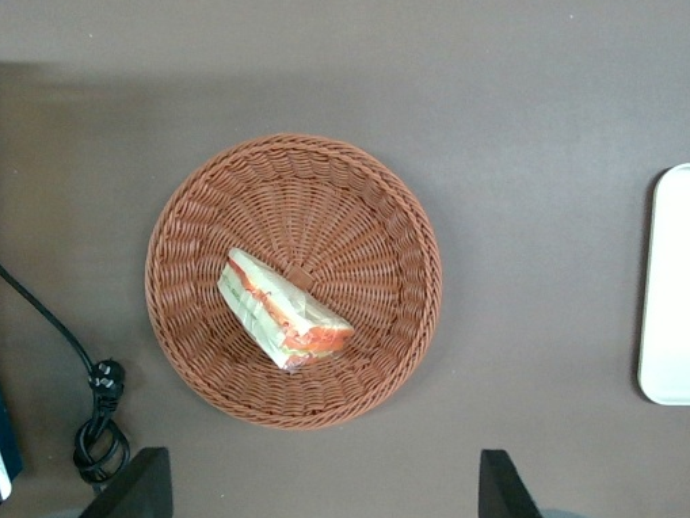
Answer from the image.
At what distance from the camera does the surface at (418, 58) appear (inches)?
21.9 inches
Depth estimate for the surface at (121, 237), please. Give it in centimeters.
57.6 centimeters
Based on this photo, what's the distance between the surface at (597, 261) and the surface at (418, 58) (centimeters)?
28.9 centimeters
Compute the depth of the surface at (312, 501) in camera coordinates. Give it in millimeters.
586 millimeters
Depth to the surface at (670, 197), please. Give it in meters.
0.552 meters
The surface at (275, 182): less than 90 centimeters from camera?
Yes
